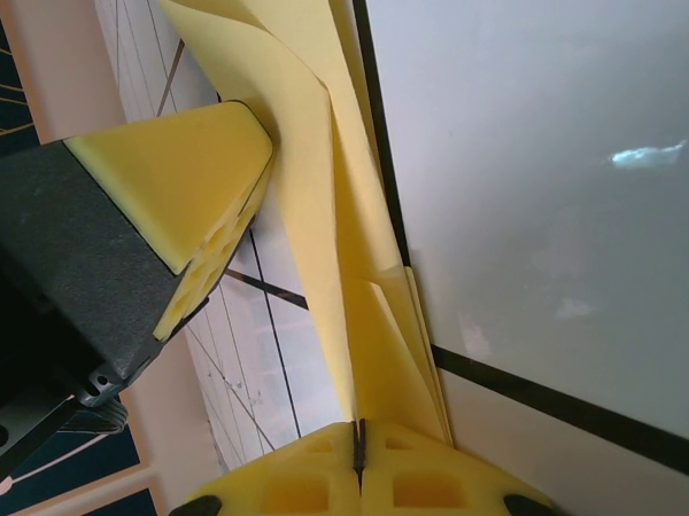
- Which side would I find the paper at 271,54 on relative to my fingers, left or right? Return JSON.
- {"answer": "left"}
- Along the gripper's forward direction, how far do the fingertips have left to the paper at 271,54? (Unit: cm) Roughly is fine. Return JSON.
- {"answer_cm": 4}
